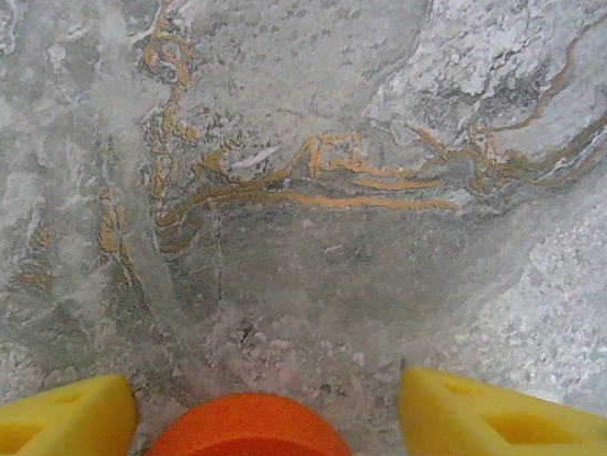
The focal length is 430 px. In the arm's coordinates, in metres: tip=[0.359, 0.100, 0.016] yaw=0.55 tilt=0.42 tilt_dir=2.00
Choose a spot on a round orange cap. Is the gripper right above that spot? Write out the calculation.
Round orange cap: at (248, 449)
Where the gripper would land: (262, 392)
Gap right in the image ≈ -0.004 m
Gap up in the image ≈ -0.003 m
Image right, in the arm's axes = (cos(yaw), sin(yaw)) = (cos(0.55), sin(0.55)) = (0.853, 0.523)
Image up, in the arm's axes = (-sin(yaw), cos(yaw)) = (-0.523, 0.853)
Move = gap right × image right + gap up × image up = -0.004 × (0.853, 0.523) + (-0.003) × (-0.523, 0.853) = (-0.002, -0.005) m
Target = tip + move = (0.359, 0.100) + (-0.002, -0.005) = (0.357, 0.095) m
Length of the move = √((-0.002)² + (-0.005)²) = 0.005 m
Lined up (within 0.02 m)? 0.005 < 0.02, so yes
